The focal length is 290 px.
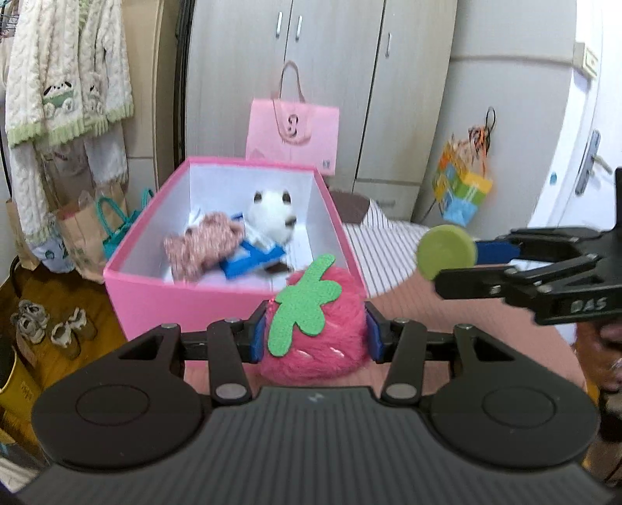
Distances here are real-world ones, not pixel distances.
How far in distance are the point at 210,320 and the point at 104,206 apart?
0.994 m

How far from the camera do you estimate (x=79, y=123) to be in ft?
2.008

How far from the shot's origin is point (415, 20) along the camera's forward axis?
2.781 ft

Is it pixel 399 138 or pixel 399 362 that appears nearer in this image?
pixel 399 362

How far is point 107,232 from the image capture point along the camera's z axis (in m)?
0.858

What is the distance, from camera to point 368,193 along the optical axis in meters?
1.239

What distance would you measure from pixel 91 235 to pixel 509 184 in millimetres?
1413

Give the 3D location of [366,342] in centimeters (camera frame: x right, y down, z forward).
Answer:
(2.3, 4.6, 12.4)

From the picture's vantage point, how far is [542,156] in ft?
1.969

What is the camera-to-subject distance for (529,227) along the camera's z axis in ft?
2.181

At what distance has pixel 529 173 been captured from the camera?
0.655m

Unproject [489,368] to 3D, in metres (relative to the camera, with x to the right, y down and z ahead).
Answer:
(0.048, 0.035, 0.063)

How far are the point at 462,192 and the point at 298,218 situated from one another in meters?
0.631

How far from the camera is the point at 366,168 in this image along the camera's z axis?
117.1cm

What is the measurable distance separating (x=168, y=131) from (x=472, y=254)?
4.238 ft

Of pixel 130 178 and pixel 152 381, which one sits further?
pixel 130 178

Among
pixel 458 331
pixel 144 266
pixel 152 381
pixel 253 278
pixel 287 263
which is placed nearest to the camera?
pixel 152 381

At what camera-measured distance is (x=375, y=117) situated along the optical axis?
105.5 cm

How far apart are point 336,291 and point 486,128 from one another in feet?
3.275

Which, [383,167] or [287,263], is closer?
[287,263]

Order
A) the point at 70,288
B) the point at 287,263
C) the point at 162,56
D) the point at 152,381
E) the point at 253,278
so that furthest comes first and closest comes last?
the point at 70,288 > the point at 162,56 > the point at 287,263 > the point at 253,278 > the point at 152,381

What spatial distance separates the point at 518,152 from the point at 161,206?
36.18 inches

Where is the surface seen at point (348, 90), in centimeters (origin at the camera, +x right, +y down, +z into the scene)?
(12.6, -56.4, 97.7)
